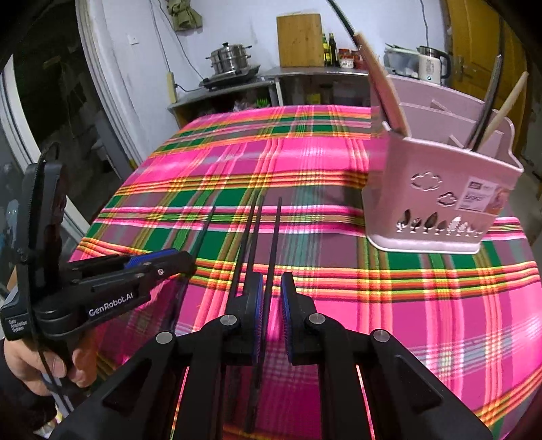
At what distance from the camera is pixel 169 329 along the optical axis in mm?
160

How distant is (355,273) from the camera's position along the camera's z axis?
166 mm

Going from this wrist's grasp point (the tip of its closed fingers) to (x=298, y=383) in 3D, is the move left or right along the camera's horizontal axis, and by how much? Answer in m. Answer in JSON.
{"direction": "right", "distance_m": 0.019}

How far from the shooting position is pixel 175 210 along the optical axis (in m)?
0.272

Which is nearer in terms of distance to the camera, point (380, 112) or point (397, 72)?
point (380, 112)

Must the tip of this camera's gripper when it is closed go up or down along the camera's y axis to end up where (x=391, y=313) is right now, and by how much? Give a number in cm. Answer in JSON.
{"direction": "down", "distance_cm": 3.2}

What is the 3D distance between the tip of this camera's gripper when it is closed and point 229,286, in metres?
0.067

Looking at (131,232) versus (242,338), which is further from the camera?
(131,232)

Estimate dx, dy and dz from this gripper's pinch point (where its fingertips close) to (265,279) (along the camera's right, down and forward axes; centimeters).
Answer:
(-0.5, 1.0, 5.3)

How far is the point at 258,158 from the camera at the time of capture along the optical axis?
0.316 meters

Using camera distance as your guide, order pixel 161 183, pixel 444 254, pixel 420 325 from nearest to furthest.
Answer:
pixel 420 325 → pixel 444 254 → pixel 161 183

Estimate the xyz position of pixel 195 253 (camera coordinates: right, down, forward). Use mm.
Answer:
(-80, 28, 215)

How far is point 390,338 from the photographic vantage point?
0.063 m

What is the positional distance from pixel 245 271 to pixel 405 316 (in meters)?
0.147

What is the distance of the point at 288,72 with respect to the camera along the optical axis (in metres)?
0.926

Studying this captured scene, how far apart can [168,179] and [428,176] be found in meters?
0.373

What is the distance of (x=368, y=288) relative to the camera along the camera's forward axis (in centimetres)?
15.5

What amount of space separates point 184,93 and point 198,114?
21.2cm

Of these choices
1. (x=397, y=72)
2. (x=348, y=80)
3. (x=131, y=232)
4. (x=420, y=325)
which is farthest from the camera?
(x=348, y=80)

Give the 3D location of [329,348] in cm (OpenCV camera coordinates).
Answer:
(2.1, 4.3, 6.3)

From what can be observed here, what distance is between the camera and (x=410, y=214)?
0.143 meters

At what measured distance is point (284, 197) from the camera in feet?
0.807

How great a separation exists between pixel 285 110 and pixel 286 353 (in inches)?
20.73

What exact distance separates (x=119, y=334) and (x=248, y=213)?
207 mm

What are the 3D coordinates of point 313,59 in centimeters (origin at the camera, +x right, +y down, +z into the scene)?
(29.9, -115.6, 106.2)

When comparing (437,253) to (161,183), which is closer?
(437,253)

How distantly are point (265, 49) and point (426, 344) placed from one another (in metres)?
1.749
